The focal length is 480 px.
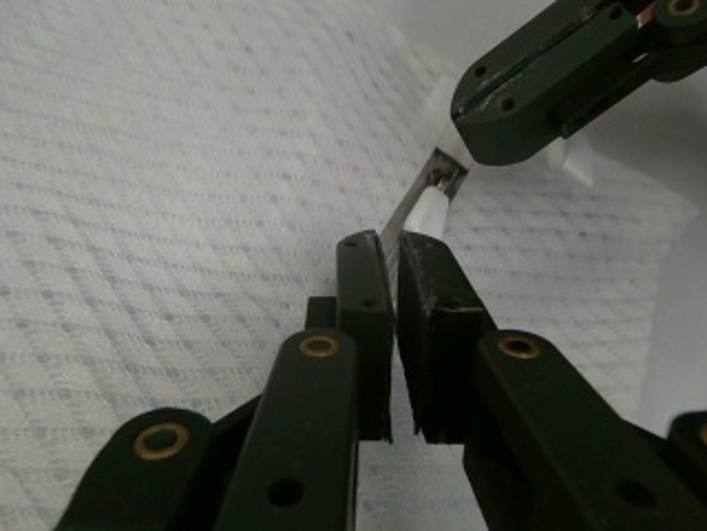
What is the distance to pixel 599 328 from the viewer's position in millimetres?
141

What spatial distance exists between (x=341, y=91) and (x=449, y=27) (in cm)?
5.5

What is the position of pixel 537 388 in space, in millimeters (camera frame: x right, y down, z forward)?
(23, 15, 60)

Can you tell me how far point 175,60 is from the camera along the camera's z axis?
125 millimetres

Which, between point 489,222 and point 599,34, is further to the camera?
point 489,222

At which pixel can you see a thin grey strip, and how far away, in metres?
[401, 215], 0.131 metres

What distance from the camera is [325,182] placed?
0.415 feet

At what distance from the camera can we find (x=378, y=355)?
76 millimetres

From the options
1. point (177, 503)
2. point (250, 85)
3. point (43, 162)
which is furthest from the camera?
point (250, 85)

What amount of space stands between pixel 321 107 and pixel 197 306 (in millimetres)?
66

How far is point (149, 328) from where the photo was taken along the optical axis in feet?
0.326

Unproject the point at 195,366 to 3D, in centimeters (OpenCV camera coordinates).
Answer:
(-3.3, 2.1, 10.0)

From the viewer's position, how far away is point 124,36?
12.2cm

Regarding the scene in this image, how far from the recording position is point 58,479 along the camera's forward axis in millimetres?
85

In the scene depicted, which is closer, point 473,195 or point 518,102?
point 518,102

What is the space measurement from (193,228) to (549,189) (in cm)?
10.6

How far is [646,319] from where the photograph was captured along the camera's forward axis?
147 mm

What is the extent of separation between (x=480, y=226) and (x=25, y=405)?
116mm
